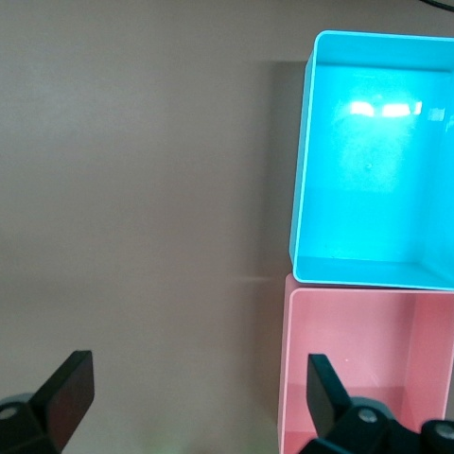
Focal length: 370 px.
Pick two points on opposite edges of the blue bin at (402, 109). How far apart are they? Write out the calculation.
True size ≈ 32.5 cm
Opposite edges: (387, 286), (410, 36)
Size in pixels = √((410 − 387)² + (286 − 36)²) = 251 px
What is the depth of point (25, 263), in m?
0.601
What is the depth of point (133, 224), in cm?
58.8
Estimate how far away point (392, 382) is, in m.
0.637
